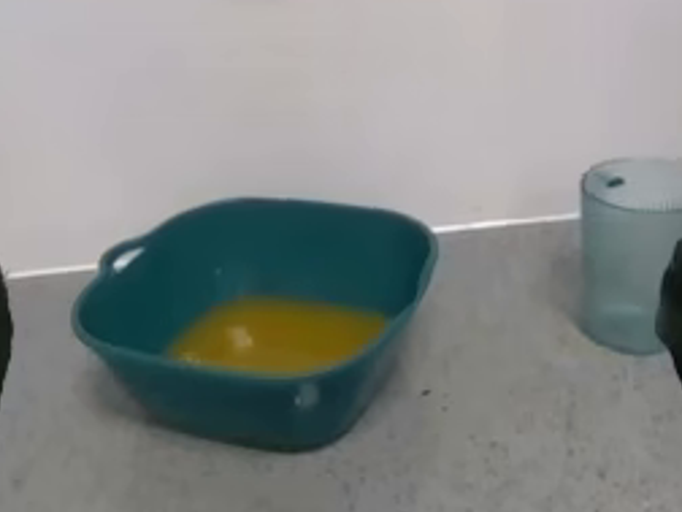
> From this vantage point, how far off is the point at (355, 69)? (in cm) Reply in plain English.
I'd estimate 71.9 centimeters.
> For my depth test, please say which of the point at (667, 172) and the point at (661, 4) is the farther object. Reply in plain English.
I'd go with the point at (661, 4).
> Report the point-to-point distance between the point at (369, 41) and the point at (355, 69). (in cm) Reply in plain English.
~2.4 centimeters
> Find the distance between the point at (575, 358) and the camera. (in cm) Reply in plain English.
Depth: 59.4 centimeters.
> 120 centimeters: is the point at (534, 155) farther than that from the camera? Write 1 for yes and 0 for no.
0
